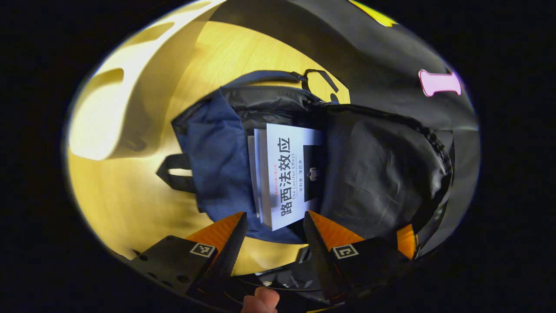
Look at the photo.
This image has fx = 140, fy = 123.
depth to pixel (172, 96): 6.1 inches
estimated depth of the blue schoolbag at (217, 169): 7.3 inches
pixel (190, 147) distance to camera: 6.3 inches
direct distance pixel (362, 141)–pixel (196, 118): 8.9 inches
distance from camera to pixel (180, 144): 6.5 inches
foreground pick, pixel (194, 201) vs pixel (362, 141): pixel (362, 141)
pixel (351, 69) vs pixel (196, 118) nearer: pixel (196, 118)
